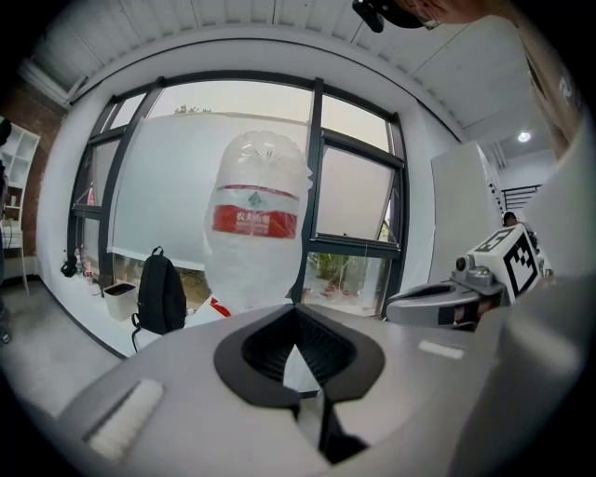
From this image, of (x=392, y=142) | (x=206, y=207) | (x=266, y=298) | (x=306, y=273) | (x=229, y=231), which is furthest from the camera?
(x=392, y=142)

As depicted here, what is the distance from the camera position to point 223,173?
0.28 m

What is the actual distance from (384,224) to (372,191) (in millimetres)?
338

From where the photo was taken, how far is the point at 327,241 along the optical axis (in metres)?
0.93

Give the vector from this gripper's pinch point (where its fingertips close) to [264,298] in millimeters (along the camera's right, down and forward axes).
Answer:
(-76, 86, 187)

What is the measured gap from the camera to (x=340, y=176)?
1.05 meters

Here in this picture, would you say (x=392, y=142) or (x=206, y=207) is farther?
(x=392, y=142)

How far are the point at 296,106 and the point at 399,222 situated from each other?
1342mm

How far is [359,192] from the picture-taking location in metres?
1.10

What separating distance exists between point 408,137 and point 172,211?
2.17 metres

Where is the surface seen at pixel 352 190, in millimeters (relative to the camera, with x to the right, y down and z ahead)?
(471, -381, 1083)

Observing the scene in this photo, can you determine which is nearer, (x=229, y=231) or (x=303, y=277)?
(x=229, y=231)

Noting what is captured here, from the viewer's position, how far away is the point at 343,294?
115.9cm

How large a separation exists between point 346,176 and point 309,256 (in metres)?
0.72

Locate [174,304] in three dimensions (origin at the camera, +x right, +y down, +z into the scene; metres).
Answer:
(-0.710, 0.399, 0.629)

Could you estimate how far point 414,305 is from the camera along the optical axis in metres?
0.11

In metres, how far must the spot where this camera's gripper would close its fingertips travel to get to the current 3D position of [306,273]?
0.97

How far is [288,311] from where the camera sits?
0.09 metres

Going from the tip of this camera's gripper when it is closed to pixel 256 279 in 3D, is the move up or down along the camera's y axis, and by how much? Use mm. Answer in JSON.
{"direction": "down", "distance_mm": 33}

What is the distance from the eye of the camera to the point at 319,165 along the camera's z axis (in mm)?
917

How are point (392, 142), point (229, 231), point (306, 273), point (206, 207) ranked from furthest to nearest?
1. point (392, 142)
2. point (306, 273)
3. point (206, 207)
4. point (229, 231)

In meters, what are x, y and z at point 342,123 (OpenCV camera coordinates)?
(0.420, -1.017, 1.027)

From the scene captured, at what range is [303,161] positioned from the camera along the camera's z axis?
0.34 m

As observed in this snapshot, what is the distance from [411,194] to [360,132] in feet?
2.40

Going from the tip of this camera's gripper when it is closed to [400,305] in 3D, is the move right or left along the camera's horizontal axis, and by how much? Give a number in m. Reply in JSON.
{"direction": "right", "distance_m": 0.103}

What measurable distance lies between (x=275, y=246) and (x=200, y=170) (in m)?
0.97

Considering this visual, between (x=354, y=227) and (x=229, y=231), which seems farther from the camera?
(x=354, y=227)
